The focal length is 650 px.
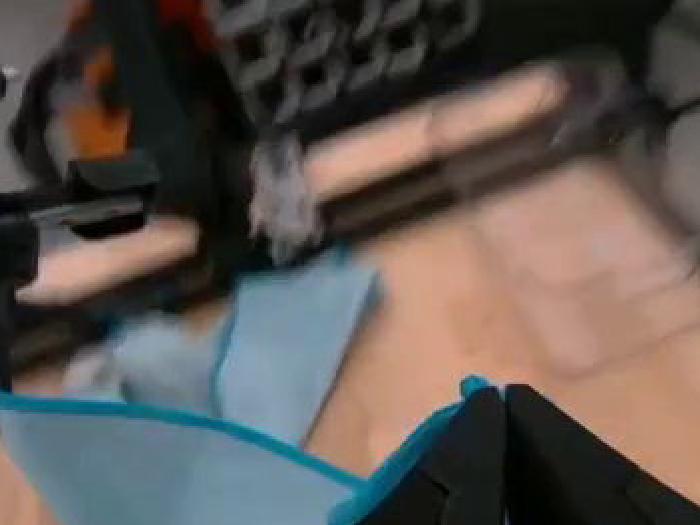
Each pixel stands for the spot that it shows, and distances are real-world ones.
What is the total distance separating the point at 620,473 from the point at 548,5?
6.712 feet

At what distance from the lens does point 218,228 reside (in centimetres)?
60.8

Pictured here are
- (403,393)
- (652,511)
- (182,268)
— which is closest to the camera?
(652,511)

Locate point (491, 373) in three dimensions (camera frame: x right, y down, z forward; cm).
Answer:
(11.0, 8.6, 49.0)

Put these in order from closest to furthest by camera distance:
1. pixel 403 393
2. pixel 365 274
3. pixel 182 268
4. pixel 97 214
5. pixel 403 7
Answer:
pixel 97 214 → pixel 403 393 → pixel 365 274 → pixel 182 268 → pixel 403 7

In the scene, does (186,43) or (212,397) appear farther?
(186,43)

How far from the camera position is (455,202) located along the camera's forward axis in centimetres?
64.0

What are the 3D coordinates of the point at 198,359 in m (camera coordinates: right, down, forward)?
(-0.124, 0.081, 0.555)

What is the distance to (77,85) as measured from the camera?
7.256 ft

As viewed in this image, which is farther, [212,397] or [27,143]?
[27,143]

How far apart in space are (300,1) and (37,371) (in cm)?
169.8

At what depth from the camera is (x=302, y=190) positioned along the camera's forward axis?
694 mm

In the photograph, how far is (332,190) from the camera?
0.69 metres

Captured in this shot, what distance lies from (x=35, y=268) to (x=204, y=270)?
35.1cm

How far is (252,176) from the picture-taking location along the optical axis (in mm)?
615

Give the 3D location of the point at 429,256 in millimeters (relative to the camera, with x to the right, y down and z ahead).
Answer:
(75, -5, 602)

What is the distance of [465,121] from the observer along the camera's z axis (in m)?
0.71

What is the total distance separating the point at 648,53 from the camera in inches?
77.50

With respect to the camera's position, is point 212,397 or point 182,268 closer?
point 212,397

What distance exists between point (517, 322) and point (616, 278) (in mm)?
91

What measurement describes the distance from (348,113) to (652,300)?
195.1 cm

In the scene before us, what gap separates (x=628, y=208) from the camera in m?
0.57

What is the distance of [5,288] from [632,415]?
378 mm
